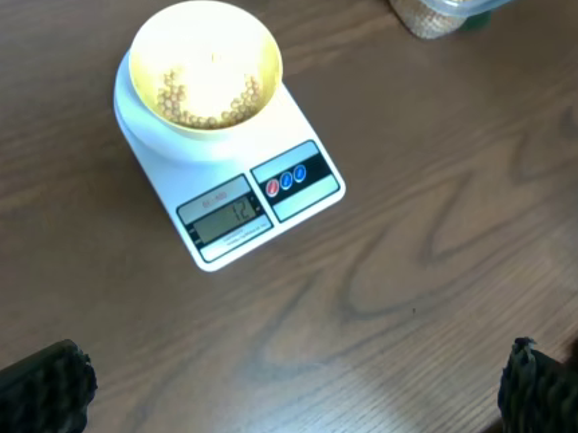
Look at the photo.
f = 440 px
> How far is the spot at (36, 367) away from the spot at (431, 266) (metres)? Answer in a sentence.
Measured point to point, the spot at (36, 367) and the spot at (431, 266) are 0.374 meters apart.
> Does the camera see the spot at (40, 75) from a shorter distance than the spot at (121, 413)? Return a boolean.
False
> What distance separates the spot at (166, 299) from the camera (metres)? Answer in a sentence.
The spot at (166, 299) sits 0.370 meters from the camera.
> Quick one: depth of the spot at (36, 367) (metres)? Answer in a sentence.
In camera coordinates, the spot at (36, 367) has a depth of 0.080 meters.
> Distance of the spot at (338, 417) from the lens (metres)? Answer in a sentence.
In camera coordinates, the spot at (338, 417) has a depth of 0.360 meters.
